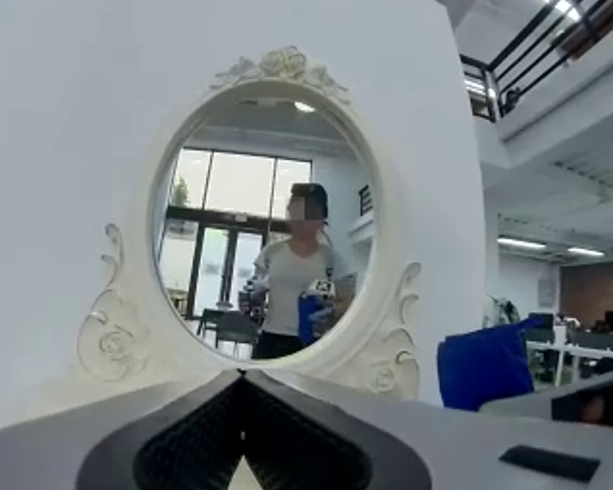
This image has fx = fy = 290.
Q: From this vantage point, how far off is the spot at (149, 97) (centimeters)? A rough figure will do.
A: 51
Q: Report the point-to-point distance between the spot at (64, 31) and the spot at (132, 49). Give it in centimeters. A rough figure will do.
A: 27
Q: Does the spot at (172, 78) sit beyond the 20 cm mark from the camera?
A: Yes
Q: Let me know whether the spot at (263, 47) is farther from the camera than 90 cm.
A: No
Q: How far away from the viewer does the spot at (259, 355) sit (centimeters)? A rough figure will do.
A: 53
Q: Depth to the spot at (64, 31), please. Give it in centimeters. A rough figure will do.
A: 50
Q: Give me the range from the camera to the spot at (132, 49). Give it in centimeters. A rough figure will do.
A: 52
